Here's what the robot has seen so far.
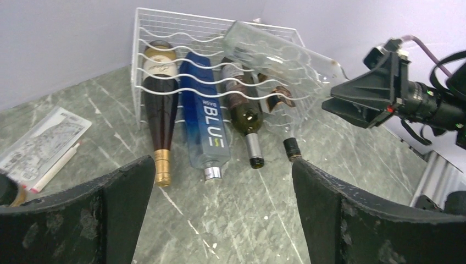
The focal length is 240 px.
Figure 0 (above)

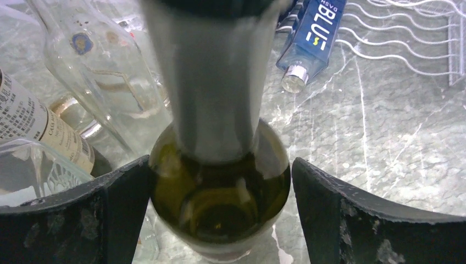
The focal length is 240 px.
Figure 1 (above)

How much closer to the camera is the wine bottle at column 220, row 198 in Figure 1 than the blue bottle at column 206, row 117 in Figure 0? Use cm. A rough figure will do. 35
